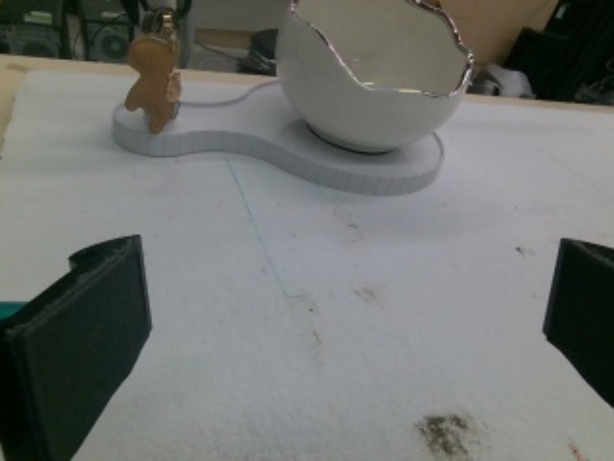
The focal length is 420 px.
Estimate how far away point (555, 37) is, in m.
2.882
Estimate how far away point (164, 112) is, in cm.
25.0
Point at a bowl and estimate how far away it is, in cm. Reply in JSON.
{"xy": [377, 60], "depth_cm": 33.9}
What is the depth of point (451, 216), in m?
0.286
